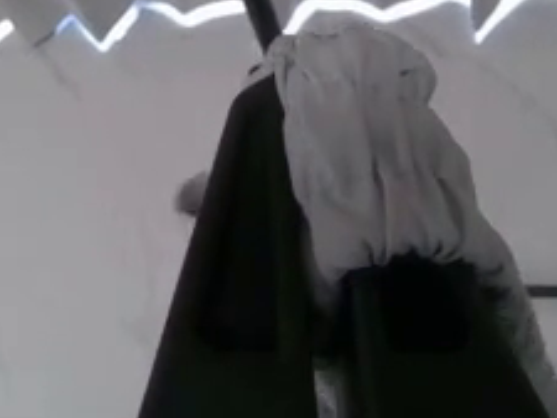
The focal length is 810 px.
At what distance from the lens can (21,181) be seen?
1.61 meters

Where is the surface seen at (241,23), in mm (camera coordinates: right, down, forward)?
(-76, -386, 1636)

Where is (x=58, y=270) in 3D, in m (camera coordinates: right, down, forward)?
(-0.414, 0.115, 1.510)

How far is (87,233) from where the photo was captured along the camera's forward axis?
5.013ft

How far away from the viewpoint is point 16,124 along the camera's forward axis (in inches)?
65.94

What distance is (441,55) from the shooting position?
1.48 metres

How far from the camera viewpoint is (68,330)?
1.46 m

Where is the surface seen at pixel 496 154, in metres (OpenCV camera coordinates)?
(0.377, -0.097, 1.412)

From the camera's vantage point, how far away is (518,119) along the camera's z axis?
4.690 ft

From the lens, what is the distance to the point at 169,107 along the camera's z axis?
1609 mm

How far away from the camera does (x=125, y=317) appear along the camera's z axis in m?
1.44

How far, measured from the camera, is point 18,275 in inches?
60.12
